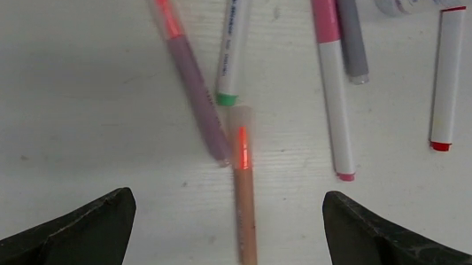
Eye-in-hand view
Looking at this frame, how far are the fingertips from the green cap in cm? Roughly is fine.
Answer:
8 cm
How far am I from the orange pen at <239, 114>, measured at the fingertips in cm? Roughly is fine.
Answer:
8 cm
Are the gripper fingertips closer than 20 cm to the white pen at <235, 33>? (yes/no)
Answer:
yes
